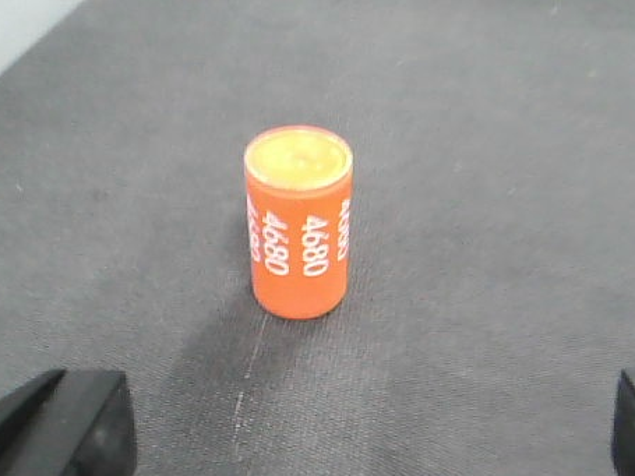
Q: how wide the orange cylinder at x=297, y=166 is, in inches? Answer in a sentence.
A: From the image, the width of the orange cylinder at x=297, y=166 is estimated at 1.6 in.
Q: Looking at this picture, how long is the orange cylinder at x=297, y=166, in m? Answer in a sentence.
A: Judging from the image, the orange cylinder at x=297, y=166 is about 0.084 m long.
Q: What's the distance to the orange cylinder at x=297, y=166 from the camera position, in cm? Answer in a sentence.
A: The orange cylinder at x=297, y=166 appears at a camera distance of 27.4 cm.
